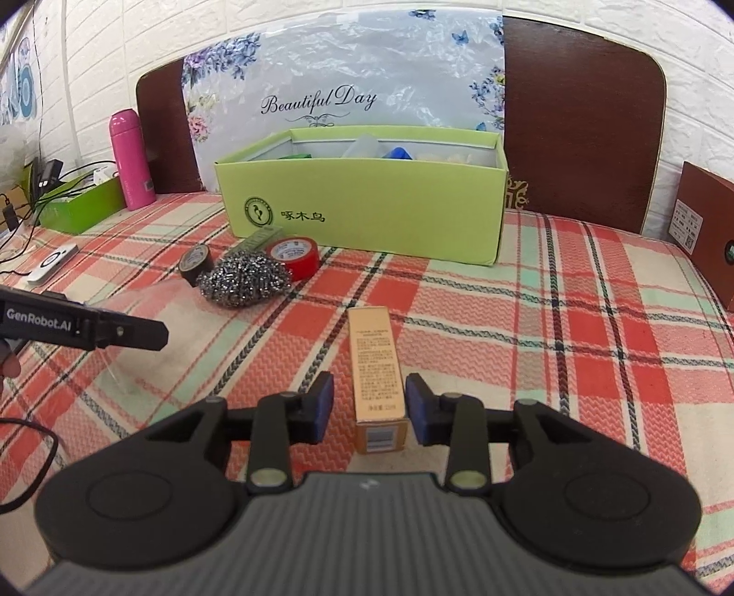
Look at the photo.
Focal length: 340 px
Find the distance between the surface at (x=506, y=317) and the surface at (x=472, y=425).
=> Estimated: 18 cm.
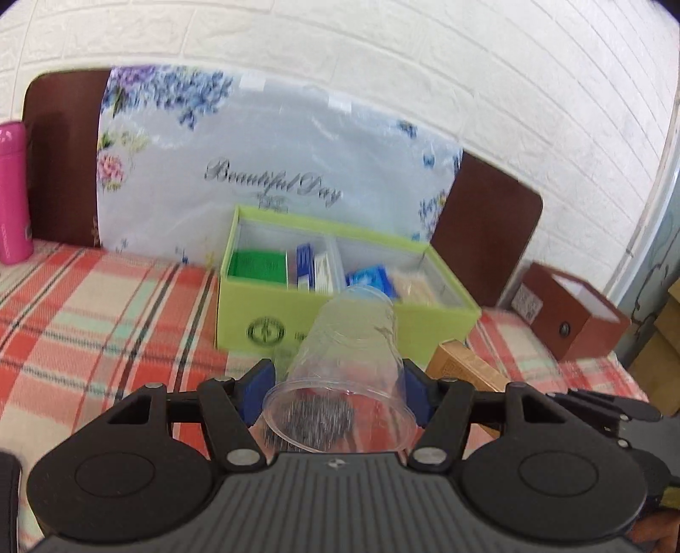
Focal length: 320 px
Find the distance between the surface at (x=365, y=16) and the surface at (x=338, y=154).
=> Estimated: 20 cm.
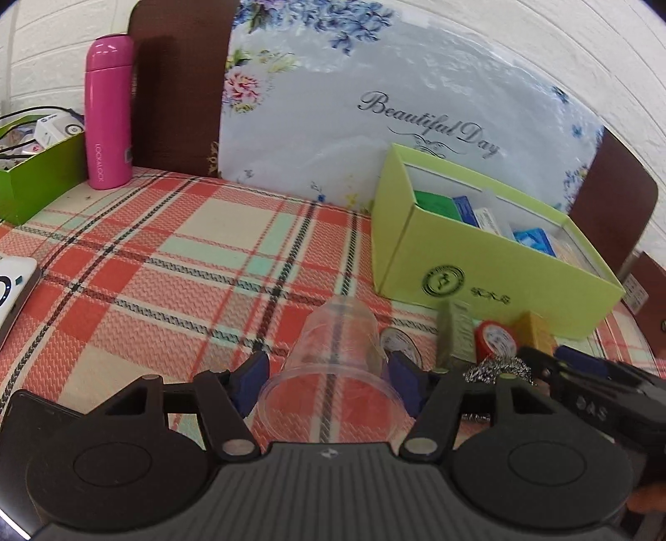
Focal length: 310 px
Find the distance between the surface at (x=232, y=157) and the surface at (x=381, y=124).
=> Estimated: 18 cm.
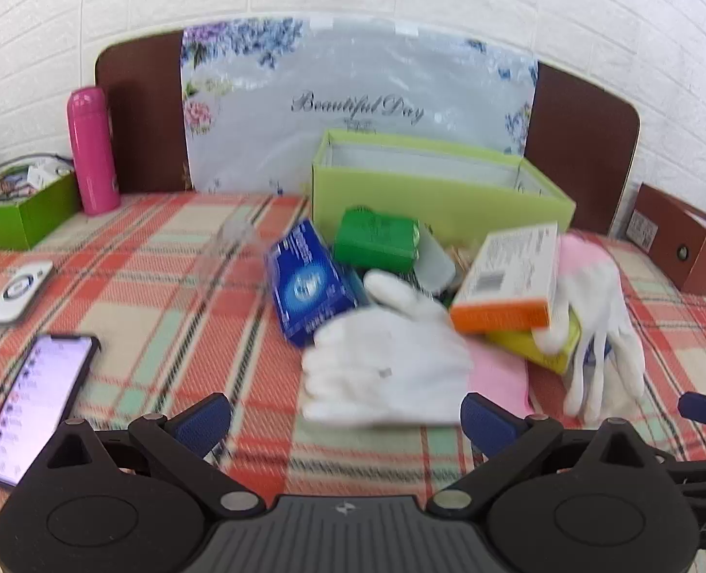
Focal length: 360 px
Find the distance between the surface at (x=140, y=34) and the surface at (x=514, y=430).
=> Estimated: 62 cm.
